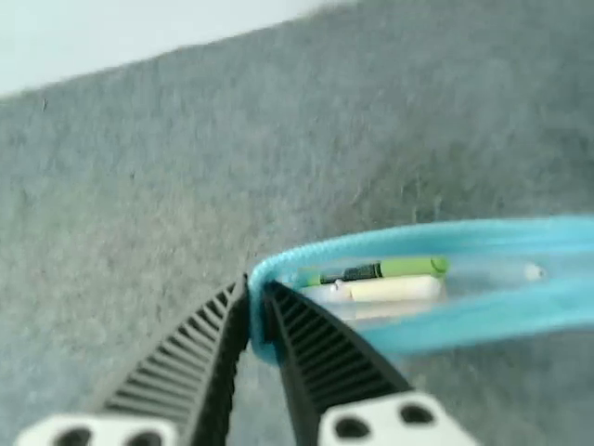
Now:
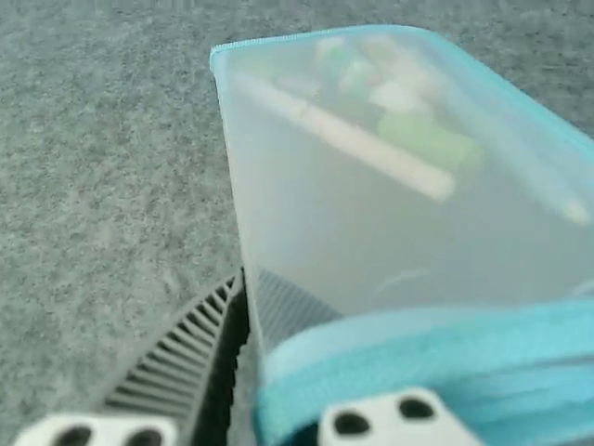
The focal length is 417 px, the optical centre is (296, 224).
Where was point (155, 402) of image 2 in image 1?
on the gripper
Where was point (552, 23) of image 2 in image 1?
[584, 128]
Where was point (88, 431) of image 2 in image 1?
on the gripper
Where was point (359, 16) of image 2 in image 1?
[431, 121]
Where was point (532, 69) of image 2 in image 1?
[562, 171]
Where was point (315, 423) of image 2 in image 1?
on the gripper
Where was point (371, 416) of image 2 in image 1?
on the gripper
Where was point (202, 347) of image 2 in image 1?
on the gripper
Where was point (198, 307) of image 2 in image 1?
on the gripper
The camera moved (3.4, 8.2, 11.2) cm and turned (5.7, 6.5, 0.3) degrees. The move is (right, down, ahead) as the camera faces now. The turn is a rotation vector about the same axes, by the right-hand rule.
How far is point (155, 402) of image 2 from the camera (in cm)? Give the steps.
Same point in image 1: it moves with the camera, so can't triangulate
Estimated depth ≈ 7.3 cm
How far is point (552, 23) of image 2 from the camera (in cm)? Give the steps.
Same point in image 1: (584, 128)
Lens distortion: small
With the camera's turn undone = (584, 128) rotated by (-5.7, -6.5, -0.3) degrees = (515, 174)
Shift in y = 174 - 23 = 151 px
Pixels from centre = 174 - 224 = -50 px
Depth = (focal length * move down - pixels from centre * move ahead) / shift = (417 * 8.2 - (-50) * 11.2) / 151 = (3419.4 - (-560)) / 151 = 3979.4 / 151 = 26.4 cm
